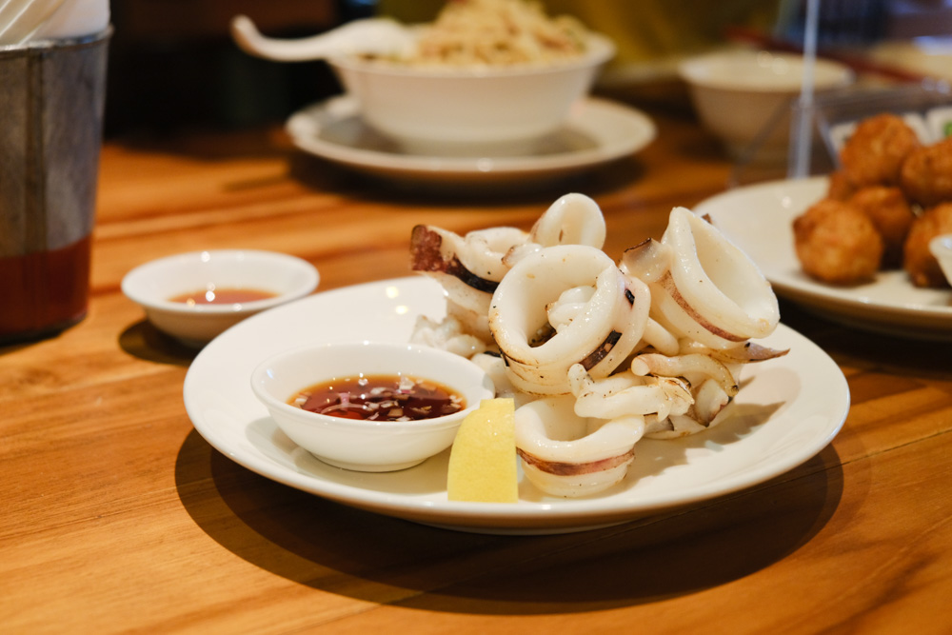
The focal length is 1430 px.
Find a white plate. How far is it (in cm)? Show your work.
Pixel: (651, 486)
Edge pixels: (185, 396), (818, 448)
Size in the image = sqrt((818 - 185)^2 + (448 - 396)^2) = 635 px
Real size ≈ 20.0 cm
Depth = focal length * real size / size in the image = 1430 * 20.0 / 635 = 45.0 cm
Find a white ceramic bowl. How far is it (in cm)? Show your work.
Pixel: (469, 102)
Edge pixels: (361, 108), (586, 93)
Size in the image = sqrt((586 - 361)^2 + (108 - 93)^2) = 225 px
Real size ≈ 12.4 cm
Depth = focal length * real size / size in the image = 1430 * 12.4 / 225 = 78.8 cm
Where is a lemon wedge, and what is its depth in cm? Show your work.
Pixel: (485, 455)
Edge pixels: (476, 501), (495, 399)
Size in the image = sqrt((495 - 476)^2 + (501 - 399)^2) = 104 px
Real size ≈ 3.0 cm
Depth = focal length * real size / size in the image = 1430 * 3.0 / 104 = 41.2 cm
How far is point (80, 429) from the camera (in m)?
0.494
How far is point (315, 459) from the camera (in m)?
0.447
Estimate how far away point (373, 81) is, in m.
0.783
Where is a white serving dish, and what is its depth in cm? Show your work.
Pixel: (358, 431)
Edge pixels: (255, 395), (491, 397)
Size in the image = sqrt((491 - 255)^2 + (397 - 395)^2) = 236 px
Real size ≈ 7.4 cm
Depth = focal length * real size / size in the image = 1430 * 7.4 / 236 = 44.8 cm
